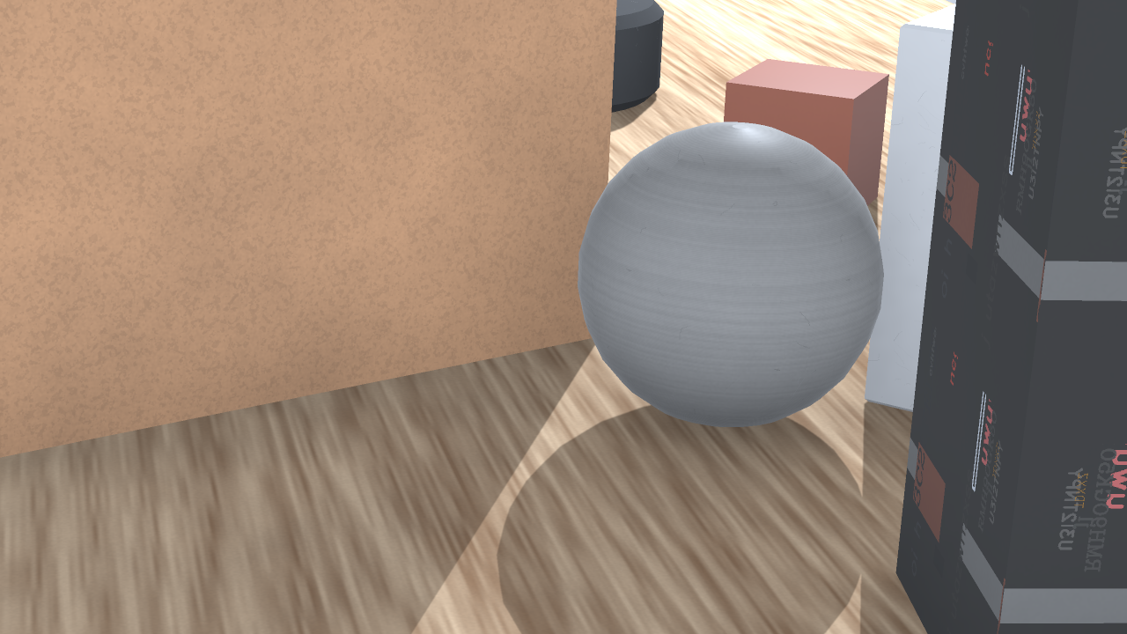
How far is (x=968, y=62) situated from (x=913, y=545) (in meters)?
0.090

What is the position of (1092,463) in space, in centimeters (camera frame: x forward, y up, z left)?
(30.4, -2.2, -8.1)

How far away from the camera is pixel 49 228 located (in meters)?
0.403

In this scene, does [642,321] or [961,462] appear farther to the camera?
[642,321]

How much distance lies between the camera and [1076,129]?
0.285 metres

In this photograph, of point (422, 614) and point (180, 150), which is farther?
point (180, 150)

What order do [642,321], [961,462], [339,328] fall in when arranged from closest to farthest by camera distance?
1. [961,462]
2. [642,321]
3. [339,328]

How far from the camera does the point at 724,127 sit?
42.6 cm

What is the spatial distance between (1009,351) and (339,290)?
18.3 cm

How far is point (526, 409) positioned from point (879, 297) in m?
0.083

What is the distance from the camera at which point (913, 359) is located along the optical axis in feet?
1.478

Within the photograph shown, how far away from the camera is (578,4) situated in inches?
18.14

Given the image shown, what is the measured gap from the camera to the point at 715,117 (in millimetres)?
717

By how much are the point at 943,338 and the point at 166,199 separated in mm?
167

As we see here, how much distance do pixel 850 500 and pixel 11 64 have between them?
189mm

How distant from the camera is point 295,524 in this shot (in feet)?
1.270

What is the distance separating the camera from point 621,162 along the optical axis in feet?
2.142

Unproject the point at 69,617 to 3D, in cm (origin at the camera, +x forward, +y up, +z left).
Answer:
(34.8, -5.3, 8.6)

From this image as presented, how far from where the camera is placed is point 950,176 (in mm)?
342

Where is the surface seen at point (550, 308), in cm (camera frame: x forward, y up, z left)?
(48.3, 0.2, 0.3)

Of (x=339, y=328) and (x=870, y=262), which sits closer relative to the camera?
(x=870, y=262)

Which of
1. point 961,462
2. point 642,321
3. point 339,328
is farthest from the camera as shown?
point 339,328

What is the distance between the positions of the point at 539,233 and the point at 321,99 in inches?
2.75
